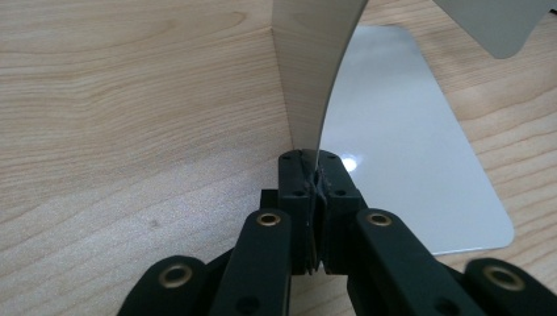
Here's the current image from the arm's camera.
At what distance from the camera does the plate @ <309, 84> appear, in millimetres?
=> Estimated at 89 millimetres.
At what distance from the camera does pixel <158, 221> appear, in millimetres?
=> Estimated at 102 millimetres.
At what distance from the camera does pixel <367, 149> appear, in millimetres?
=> Estimated at 128 millimetres.
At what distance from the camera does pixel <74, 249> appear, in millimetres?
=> Estimated at 95 millimetres.
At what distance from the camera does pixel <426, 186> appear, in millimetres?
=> Estimated at 121 millimetres.
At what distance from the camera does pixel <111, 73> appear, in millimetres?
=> Estimated at 136 millimetres.
